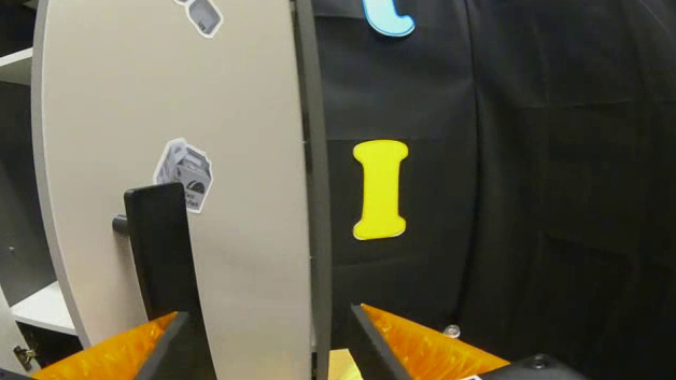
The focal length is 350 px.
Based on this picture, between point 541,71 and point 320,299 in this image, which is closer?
point 320,299

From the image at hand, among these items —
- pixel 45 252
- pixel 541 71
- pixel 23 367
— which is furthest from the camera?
pixel 541 71

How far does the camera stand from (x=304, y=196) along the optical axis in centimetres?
35.5

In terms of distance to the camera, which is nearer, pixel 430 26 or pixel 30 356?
pixel 30 356

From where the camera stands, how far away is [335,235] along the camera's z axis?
1.067m

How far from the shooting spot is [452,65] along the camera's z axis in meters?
1.074

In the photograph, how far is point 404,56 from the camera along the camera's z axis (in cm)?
102.8

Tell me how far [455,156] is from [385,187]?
0.282 metres

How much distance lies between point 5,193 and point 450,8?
141.0 cm

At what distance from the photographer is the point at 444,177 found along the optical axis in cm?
112.8

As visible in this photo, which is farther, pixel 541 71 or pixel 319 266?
pixel 541 71

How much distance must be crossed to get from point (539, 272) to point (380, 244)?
54.5 centimetres

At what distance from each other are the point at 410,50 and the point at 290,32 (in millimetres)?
836

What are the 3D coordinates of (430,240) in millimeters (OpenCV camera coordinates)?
(324, 199, 1157)

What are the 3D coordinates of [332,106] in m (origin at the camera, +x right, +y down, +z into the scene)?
(-0.012, -0.279, 0.991)

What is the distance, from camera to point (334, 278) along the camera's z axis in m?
1.093

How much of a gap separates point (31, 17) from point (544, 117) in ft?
4.215

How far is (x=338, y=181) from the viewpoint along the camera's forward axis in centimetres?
103.7

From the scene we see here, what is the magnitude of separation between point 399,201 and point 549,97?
0.600m

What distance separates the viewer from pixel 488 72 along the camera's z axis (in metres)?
1.040

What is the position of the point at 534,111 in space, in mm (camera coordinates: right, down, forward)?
(606, -241, 891)

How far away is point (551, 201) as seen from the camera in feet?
2.854

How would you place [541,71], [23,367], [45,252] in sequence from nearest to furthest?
[23,367] → [45,252] → [541,71]
